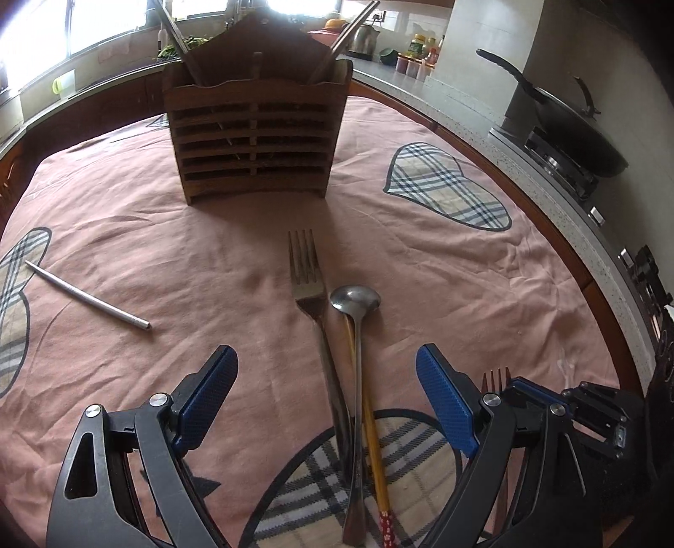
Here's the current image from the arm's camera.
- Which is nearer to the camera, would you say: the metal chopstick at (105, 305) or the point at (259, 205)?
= metal chopstick at (105, 305)
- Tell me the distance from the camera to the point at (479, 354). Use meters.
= 0.167
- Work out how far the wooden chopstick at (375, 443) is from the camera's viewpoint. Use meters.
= 0.124
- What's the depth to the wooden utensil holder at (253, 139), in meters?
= 0.187
